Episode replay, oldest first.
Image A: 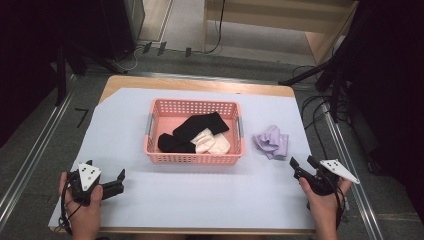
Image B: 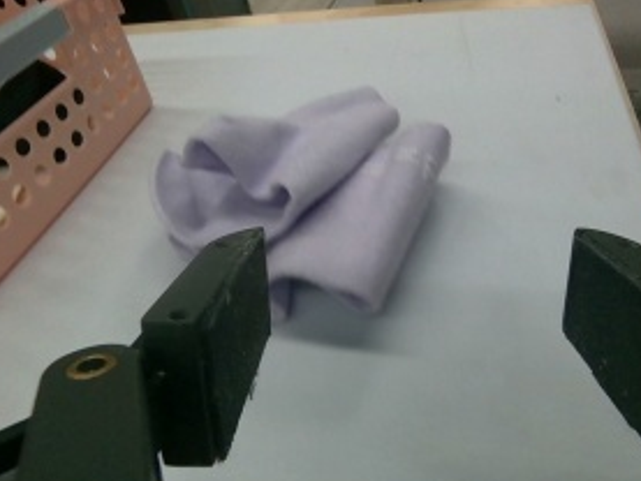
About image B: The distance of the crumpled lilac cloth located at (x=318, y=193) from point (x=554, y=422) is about 11.8 cm.
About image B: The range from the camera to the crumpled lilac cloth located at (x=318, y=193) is 20.3 cm.
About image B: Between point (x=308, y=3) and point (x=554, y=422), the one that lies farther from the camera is point (x=308, y=3).
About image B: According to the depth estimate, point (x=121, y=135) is 30.4 cm from the camera.
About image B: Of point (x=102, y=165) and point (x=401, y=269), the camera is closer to point (x=401, y=269).
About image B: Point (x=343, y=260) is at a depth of 17.8 cm.
